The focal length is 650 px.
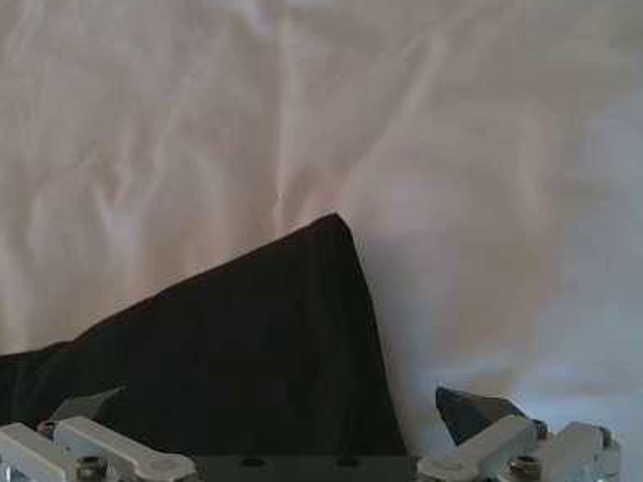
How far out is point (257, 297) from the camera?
271 mm

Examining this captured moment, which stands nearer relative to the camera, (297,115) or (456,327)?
(456,327)

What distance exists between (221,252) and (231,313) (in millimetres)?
60

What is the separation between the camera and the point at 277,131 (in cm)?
36.0

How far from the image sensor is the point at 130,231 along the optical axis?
1.203ft

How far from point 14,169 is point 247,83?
193 mm

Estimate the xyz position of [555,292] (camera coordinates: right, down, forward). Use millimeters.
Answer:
(80, 18, 233)

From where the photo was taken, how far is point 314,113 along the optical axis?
35.0 cm

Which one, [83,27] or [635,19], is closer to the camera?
[635,19]

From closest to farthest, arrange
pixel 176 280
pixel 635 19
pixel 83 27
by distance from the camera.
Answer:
pixel 635 19 → pixel 176 280 → pixel 83 27

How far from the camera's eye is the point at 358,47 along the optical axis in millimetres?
368

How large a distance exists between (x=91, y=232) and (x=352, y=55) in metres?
0.184

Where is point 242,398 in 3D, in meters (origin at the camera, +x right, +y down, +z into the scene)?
(-0.031, 0.061, 0.247)

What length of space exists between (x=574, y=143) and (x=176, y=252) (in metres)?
0.196

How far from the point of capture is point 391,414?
23.1cm

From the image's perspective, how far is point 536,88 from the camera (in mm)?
276

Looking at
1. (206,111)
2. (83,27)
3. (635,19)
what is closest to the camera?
(635,19)

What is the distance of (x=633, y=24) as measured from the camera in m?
0.272

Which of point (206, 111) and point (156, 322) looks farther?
point (206, 111)

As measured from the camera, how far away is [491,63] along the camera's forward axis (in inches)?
11.70

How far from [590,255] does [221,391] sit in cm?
14.4

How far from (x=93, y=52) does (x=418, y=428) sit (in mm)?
399

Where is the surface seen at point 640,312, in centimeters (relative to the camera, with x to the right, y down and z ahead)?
(10.2, 2.3, 22.0)
